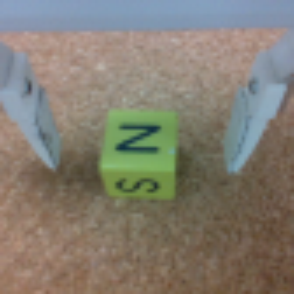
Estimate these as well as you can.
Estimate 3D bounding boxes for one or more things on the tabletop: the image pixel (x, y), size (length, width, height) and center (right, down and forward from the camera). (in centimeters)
1. yellow-green letter cube: [141, 148]; [3.5, 3.4, 3.4]; [-0.3, 0.5, 18.7] cm

